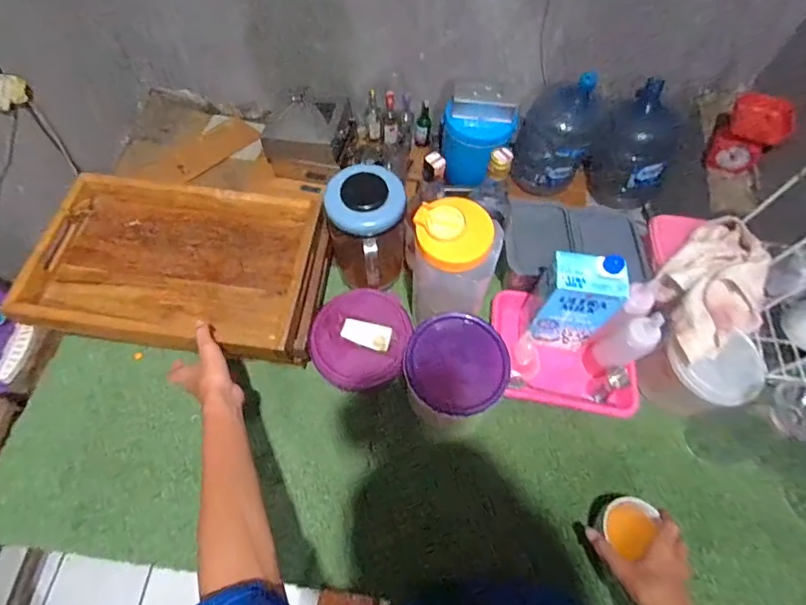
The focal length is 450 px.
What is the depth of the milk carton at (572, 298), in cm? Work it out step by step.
Edge pixels: (531, 297), (628, 297)
Real span ≈ 14.5 cm
Apparent span = 628 − 531 = 97 px
Depth = focal length × real span ÷ apparent span = 450 × 14.5 ÷ 97 = 67.3 cm
